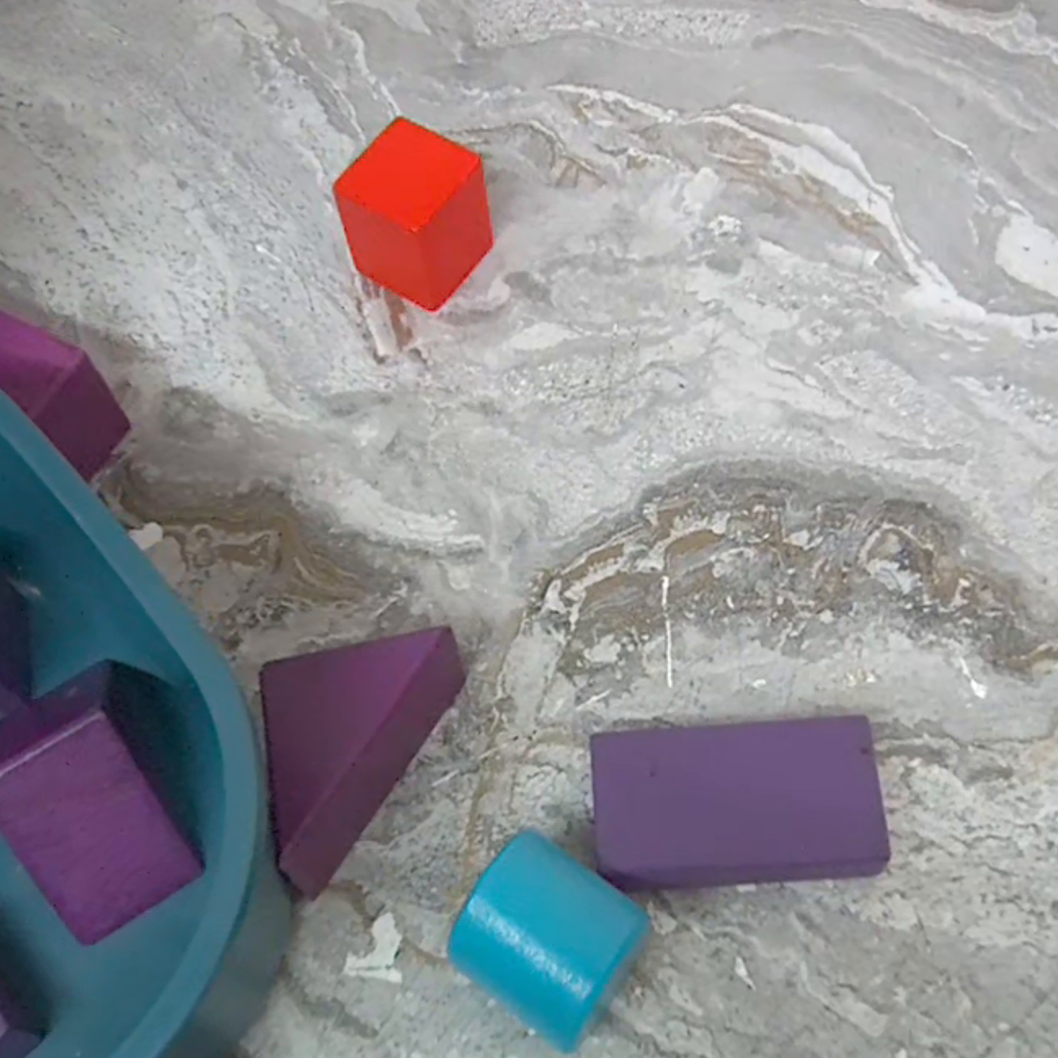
In this image, the depth of the purple brick at 760,799 is roughly 23.0 cm.
In real life, the purple brick at 760,799 is about 6.0 cm long.
The red cube appears at a camera distance of 29.2 cm.
The distance separating the red cube at 412,186 and the purple brick at 760,799 is roughly 17.5 cm.
